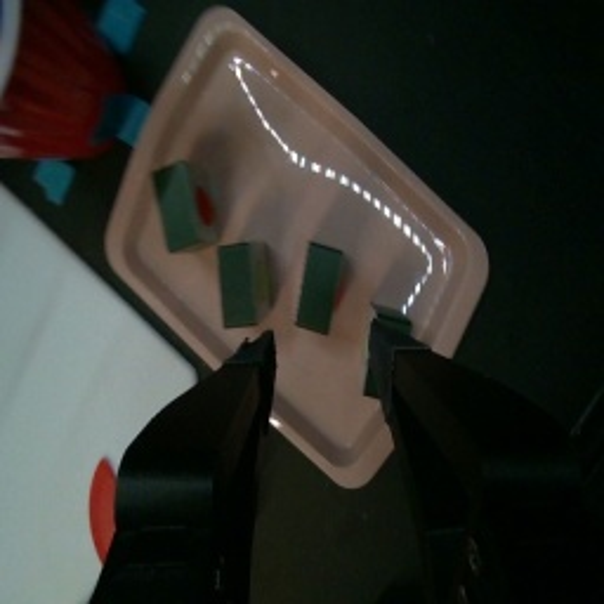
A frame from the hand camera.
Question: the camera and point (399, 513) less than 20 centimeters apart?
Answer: No.

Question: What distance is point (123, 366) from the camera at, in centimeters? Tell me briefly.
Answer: Its depth is about 25.7 centimeters.

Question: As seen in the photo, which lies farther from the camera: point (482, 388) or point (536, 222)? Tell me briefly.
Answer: Point (536, 222).

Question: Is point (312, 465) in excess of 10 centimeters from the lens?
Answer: Yes.

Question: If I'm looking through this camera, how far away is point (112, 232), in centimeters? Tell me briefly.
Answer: 24.1 centimeters, roughly.

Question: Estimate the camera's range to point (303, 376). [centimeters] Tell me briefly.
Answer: Point (303, 376) sits about 24.4 centimeters away.

